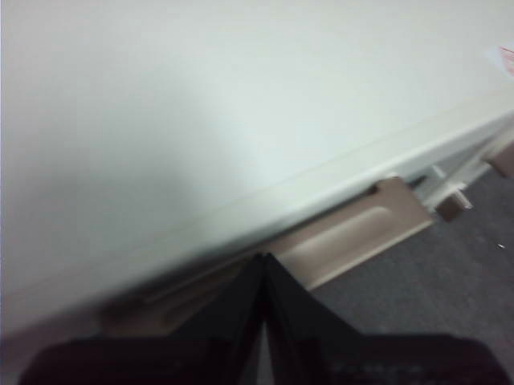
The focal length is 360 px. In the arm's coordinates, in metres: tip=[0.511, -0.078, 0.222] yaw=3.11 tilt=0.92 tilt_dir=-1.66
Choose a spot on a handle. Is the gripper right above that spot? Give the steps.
Handle: at (353, 233)
Spot straight below the gripper: (266, 280)
Gap right in the picture ≈ 0.036 m
Gap up in the picture ≈ 0.024 m
Picture right, in the arm's axes = (cos(yaw), sin(yaw)) = (cos(3.11), sin(3.11)) = (-1.000, 0.032)
Picture up, in the arm's axes = (-sin(yaw), cos(yaw)) = (-0.032, -1.000)
Move = gap right × picture right + gap up × picture up = 0.036 × (-1.000, 0.032) + 0.024 × (-0.032, -1.000) = (-0.037, -0.023) m
Target = tip + move = (0.511, -0.078) + (-0.037, -0.023) = (0.474, -0.101) m
Length of the move = √((-0.037)² + (-0.023)²) = 0.044 m
Lined up (within 0.02 m)? 0.044 ≥ 0.02, so no
